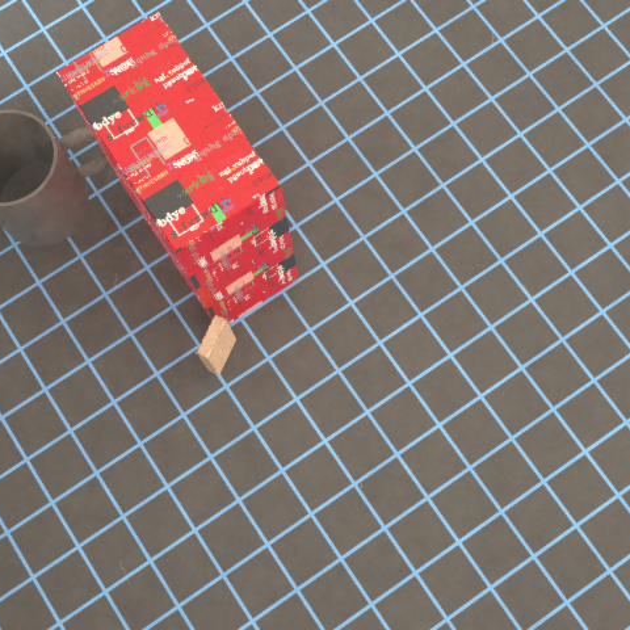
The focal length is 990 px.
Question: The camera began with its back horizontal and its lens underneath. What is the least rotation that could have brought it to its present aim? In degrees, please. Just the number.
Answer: 15

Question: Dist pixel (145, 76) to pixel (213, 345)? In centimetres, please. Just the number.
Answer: 19

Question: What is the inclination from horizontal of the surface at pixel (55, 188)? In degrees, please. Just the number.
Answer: 89

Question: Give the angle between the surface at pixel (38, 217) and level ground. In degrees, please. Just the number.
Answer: 89

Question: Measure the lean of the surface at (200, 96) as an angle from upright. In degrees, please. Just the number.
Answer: 90

